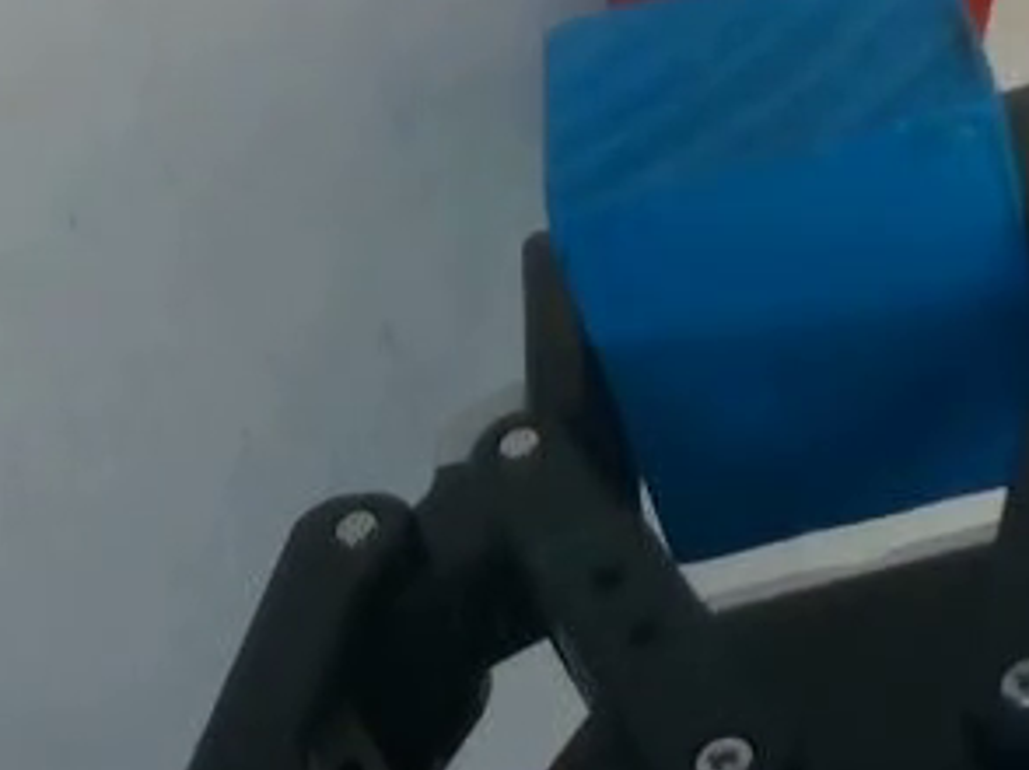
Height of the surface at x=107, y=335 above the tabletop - 0.0 cm
